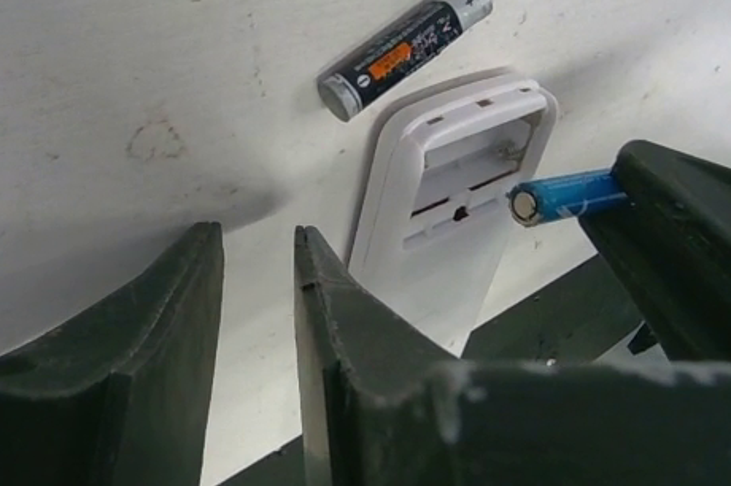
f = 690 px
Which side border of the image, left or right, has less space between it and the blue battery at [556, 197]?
right
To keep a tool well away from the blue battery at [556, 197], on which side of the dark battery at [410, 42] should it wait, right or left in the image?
left
